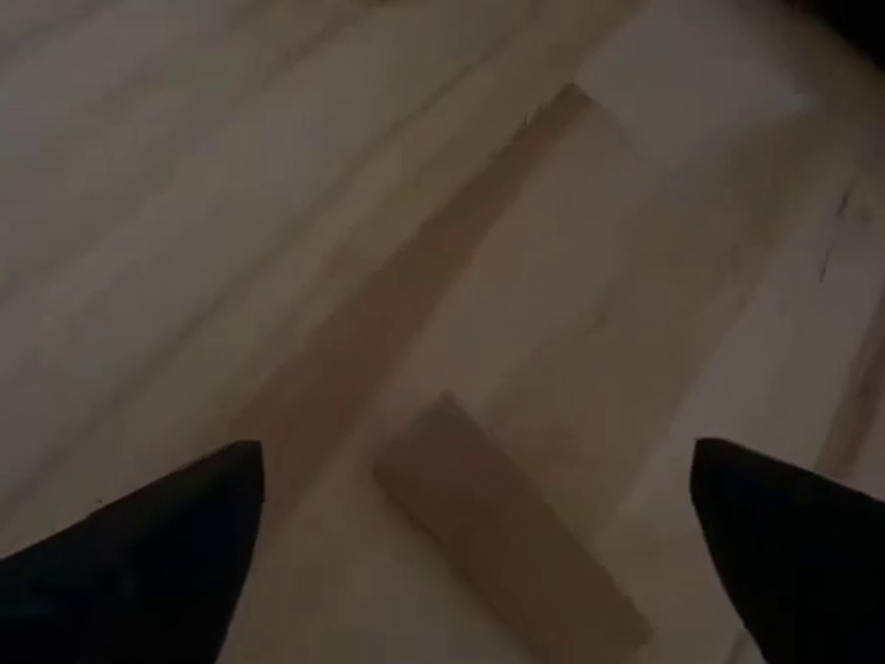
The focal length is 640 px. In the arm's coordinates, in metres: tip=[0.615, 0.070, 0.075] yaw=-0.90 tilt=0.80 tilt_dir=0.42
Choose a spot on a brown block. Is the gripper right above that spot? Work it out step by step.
Brown block: at (449, 478)
Where the gripper would land: (407, 522)
Offset right in the image ≈ 0.011 m
Offset up in the image ≈ 0.012 m
Image right, in the arm's axes = (cos(yaw), sin(yaw)) = (cos(-0.90), sin(-0.90)) = (0.622, -0.783)
Image up, in the arm's axes = (-sin(yaw), cos(yaw)) = (0.783, 0.622)
Move = offset right * image right + offset up * image up = 0.011 * (0.622, -0.783) + 0.012 * (0.783, 0.622) = (0.016, -0.001) m
Goal = tip + move = (0.615, 0.070) + (0.016, -0.001) = (0.631, 0.069) m
Length of the move = sqrt(0.016^2 + (-0.001)^2) = 0.016 m
Lined up (within 0.02 m)? 0.016 < 0.02, so yes
